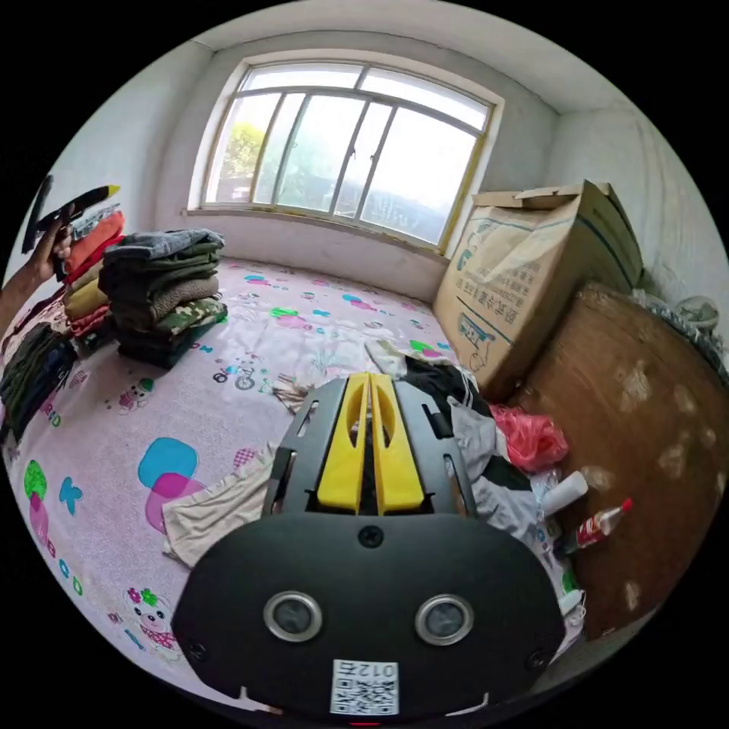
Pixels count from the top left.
What is the depth value of point 413,193 in cm?
Answer: 158.3 cm from the camera.
how far between point 546,361 and point 446,290
(Unit: cm)
Answer: About 109.6 cm.
How long would a straight line from point 295,337 to point 411,528 be in cm?
Answer: About 92.4 cm.
which of point 295,337 and point 411,528 does the camera see from farther away
Answer: I'd go with point 295,337.
Which has the larger distance to the camera, point 266,285 or point 446,290?
Answer: Point 446,290, I'd say.
